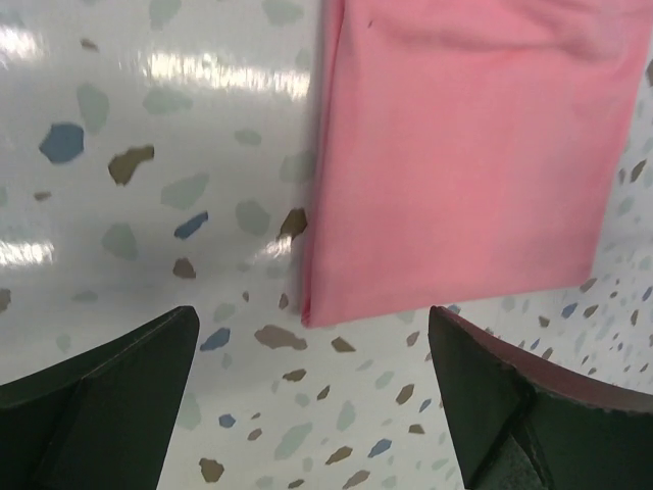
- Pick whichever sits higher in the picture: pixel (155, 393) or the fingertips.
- The fingertips
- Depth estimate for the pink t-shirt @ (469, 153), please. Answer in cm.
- 22.5 cm
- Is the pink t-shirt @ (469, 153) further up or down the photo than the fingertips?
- Up
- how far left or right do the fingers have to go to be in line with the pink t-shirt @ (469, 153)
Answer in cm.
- Right 8.7 cm
